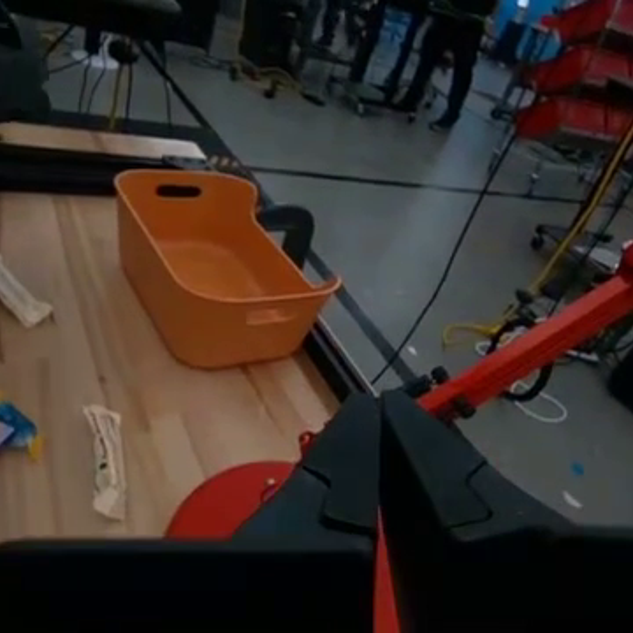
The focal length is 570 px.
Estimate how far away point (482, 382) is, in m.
0.29
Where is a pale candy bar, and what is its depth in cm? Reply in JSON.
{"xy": [30, 310], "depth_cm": 44.6}
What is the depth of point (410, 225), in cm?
309.1
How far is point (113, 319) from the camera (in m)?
0.47
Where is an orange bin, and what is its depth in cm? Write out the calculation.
Location: (218, 278)
Endpoints: (125, 173), (289, 354)
Apparent size = √((289 - 125)² + (354 - 173)²) = 244 px
Actual size ≈ 22.0 cm
Depth = focal length × actual size / apparent size = 570 × 22.0 / 244 = 51.4 cm
